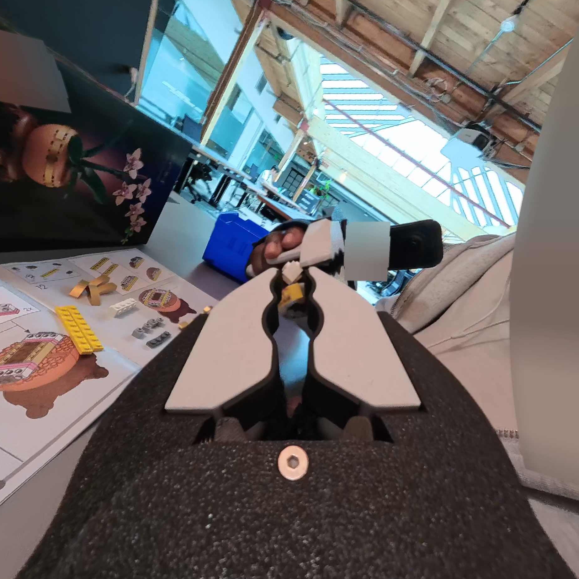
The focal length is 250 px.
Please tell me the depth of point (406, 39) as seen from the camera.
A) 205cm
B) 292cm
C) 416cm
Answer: B
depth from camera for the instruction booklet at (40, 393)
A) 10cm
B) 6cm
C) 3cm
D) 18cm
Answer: D
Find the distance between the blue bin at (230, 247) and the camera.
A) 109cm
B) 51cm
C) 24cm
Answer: B
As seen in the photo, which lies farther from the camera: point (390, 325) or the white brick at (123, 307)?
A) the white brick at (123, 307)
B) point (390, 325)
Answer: A
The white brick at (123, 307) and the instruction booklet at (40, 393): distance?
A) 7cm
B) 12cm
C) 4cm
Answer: B
